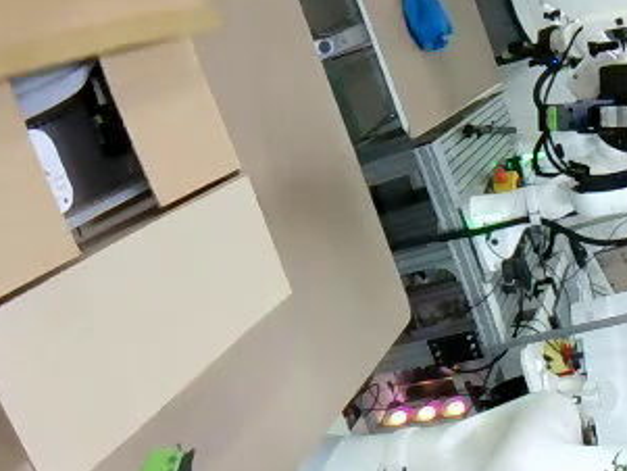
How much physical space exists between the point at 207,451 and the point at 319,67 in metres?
0.625

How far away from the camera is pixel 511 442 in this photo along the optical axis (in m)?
0.887

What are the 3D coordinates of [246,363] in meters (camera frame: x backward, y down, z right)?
(-0.809, 0.138, -0.073)

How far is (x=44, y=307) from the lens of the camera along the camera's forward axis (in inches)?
18.46

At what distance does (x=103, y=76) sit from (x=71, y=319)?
19.8cm

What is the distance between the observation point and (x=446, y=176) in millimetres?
1944

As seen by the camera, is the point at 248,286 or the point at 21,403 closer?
the point at 21,403

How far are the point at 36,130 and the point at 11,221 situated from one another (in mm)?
180

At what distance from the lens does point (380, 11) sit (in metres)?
1.854

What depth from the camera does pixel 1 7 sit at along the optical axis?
0.472 metres

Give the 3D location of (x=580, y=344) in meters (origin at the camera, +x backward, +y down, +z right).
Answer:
(-2.069, 0.311, 0.769)

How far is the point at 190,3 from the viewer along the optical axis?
64.9 cm

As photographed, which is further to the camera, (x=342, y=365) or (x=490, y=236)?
(x=490, y=236)

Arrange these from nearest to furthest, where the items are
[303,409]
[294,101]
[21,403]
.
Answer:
[21,403] → [303,409] → [294,101]

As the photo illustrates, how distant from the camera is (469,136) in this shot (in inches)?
85.75

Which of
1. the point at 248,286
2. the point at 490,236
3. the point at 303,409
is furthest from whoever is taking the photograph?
the point at 490,236

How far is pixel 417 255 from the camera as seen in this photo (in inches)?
78.58

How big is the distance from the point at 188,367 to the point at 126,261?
0.319ft

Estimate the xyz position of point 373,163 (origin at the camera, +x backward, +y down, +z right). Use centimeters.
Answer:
(-194.5, -18.7, 15.5)

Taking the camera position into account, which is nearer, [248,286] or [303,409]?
[248,286]

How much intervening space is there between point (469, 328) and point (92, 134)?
156.5 cm

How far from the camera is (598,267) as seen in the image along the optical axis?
8.626 ft

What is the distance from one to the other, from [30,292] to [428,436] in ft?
2.184
